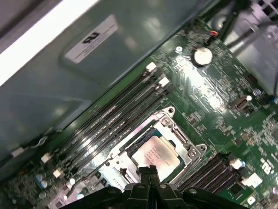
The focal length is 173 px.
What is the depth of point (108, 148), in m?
0.196
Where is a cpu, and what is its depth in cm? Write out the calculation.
Position in the image: (158, 154)
Edges: (143, 144), (170, 173)
Size in the image = √((170 − 143)² + (173 − 144)²) = 40 px
Actual size ≈ 4.4 cm
Distance from the camera = focal length × actual size / size in the image = 173 × 4.4 / 40 = 19.0 cm
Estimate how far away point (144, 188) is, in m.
0.103
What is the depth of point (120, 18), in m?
0.088
